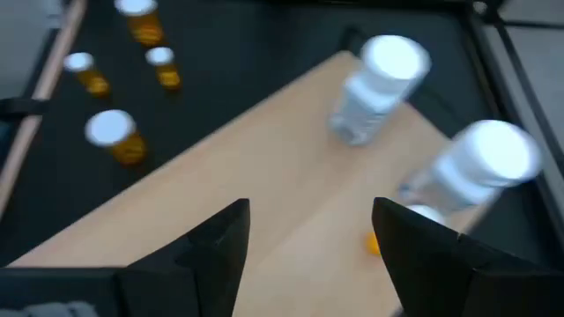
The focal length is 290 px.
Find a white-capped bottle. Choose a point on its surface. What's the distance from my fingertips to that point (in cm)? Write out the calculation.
Where the fingertips would meet: pixel (310, 207), depth ≈ 10.9 cm
White-capped bottle: pixel (382, 83), depth ≈ 18.7 cm
Forward = object depth − fingertip depth = 18.7 − 10.9 = 7.8 cm
Right of the fingertips ≈ 5.5 cm
Down from the fingertips ≈ -6.9 cm
Distance = √(forward² + right² + down²) = √(7.8² + 5.5² + (-6.9)²) = 11.8 cm
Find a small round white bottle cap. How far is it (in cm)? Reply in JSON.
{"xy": [110, 126], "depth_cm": 32.6}
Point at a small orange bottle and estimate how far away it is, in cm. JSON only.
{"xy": [79, 61], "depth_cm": 36.7}
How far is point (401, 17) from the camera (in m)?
0.549
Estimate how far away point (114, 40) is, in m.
0.463
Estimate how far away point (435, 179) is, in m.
0.188
